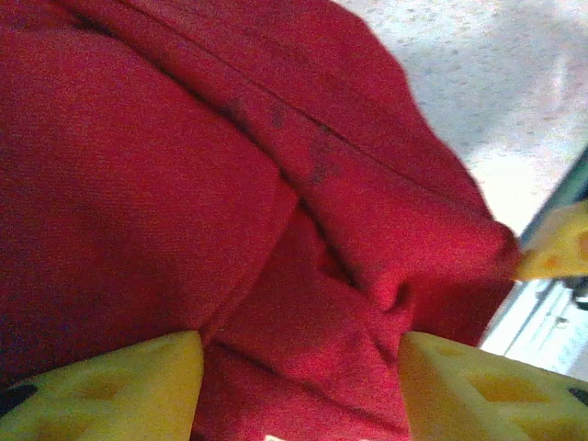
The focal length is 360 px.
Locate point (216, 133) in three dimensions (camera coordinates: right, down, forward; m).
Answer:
(-0.021, -0.024, 0.098)

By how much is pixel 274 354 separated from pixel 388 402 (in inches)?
1.64

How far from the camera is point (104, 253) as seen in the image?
0.273 ft

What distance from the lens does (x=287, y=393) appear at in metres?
0.102

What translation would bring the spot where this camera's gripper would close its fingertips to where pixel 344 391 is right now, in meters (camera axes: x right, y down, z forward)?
(0.014, 0.018, 0.016)

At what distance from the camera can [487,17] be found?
0.819 feet

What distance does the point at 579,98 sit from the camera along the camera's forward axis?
0.305 meters

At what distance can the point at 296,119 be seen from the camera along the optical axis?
0.344ft

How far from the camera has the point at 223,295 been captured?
0.094 m

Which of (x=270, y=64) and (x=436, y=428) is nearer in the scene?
(x=436, y=428)

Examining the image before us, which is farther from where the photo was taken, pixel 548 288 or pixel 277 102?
pixel 548 288

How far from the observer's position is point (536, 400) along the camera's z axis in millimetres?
62

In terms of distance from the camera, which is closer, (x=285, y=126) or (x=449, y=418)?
(x=449, y=418)

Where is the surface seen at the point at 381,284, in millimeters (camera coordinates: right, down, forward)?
(29, 21, 118)

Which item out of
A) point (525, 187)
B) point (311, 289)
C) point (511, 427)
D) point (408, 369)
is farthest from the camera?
point (525, 187)

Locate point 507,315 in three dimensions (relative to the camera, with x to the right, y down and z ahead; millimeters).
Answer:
(173, 77, 287)

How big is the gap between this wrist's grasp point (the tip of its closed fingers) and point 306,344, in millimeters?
11

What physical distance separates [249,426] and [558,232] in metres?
0.126

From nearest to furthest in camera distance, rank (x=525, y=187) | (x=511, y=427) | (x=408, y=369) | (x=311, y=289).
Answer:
(x=511, y=427) < (x=408, y=369) < (x=311, y=289) < (x=525, y=187)

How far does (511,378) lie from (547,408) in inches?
0.43

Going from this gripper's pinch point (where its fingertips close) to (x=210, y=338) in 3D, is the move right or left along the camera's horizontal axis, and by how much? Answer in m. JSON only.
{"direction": "left", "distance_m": 0.024}

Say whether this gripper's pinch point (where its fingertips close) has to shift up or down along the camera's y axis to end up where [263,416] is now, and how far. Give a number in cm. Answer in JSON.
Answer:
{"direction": "down", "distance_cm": 2.1}

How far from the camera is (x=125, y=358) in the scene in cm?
7.5

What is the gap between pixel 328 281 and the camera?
112 mm

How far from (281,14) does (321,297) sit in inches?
3.60

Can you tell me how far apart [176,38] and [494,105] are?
24.6 cm

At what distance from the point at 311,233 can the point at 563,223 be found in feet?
0.310
